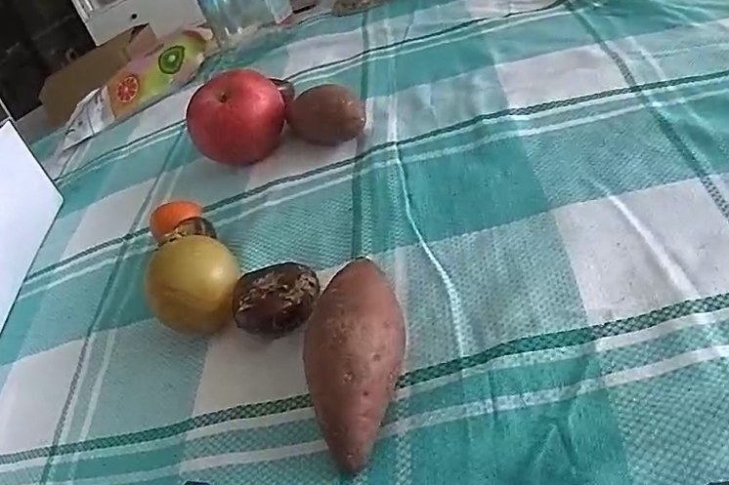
For the tapered rough-skinned sweet potato located at 356,335, is its width over 2 cm? Answer yes or no.
Answer:
yes
In this picture, how far from the camera is the yellow fruit located at 192,273?
Answer:
25.9 cm
how far is the tapered rough-skinned sweet potato located at 356,335 from the yellow fruit located at 192,273 in real life
Answer:
10.1 cm
